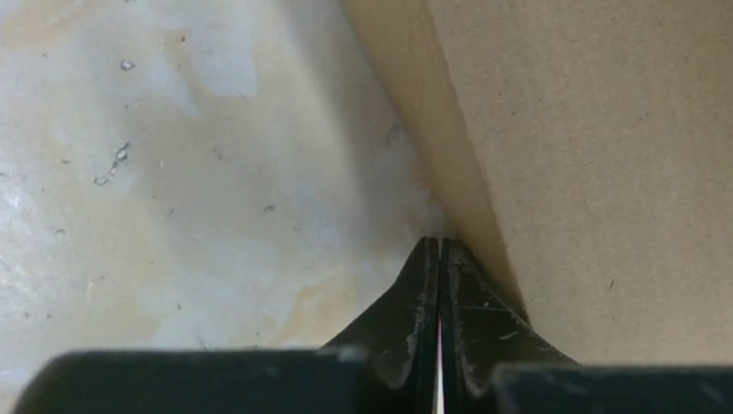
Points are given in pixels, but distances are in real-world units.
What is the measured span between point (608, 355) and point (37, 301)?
127 mm

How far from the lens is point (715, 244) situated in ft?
0.361

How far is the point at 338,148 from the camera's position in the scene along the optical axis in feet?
0.454

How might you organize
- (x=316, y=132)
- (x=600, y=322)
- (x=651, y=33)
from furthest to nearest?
(x=316, y=132), (x=600, y=322), (x=651, y=33)

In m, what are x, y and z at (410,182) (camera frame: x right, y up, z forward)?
(0.011, 0.006, 0.145)

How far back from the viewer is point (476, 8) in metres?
0.087

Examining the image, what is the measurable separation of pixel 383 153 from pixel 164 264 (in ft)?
0.189

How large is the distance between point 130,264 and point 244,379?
115 millimetres

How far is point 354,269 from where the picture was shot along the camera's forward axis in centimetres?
15.1

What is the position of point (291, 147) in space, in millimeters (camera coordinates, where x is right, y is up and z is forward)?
(-17, 14, 136)

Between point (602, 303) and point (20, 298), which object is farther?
point (20, 298)

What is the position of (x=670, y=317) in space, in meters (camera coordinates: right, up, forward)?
(0.064, -0.024, 0.115)

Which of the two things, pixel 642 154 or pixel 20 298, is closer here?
pixel 642 154

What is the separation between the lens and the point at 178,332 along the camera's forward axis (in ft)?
0.486

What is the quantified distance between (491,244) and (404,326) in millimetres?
33

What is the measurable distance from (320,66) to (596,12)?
63mm

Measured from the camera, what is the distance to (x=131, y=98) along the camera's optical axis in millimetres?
126

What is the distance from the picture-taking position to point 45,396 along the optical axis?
0.036 m

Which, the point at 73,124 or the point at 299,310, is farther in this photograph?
the point at 299,310

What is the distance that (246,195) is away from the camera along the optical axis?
0.454 feet

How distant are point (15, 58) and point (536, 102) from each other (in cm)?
10.2

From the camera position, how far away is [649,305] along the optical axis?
11.3 centimetres

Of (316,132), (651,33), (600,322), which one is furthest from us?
(316,132)
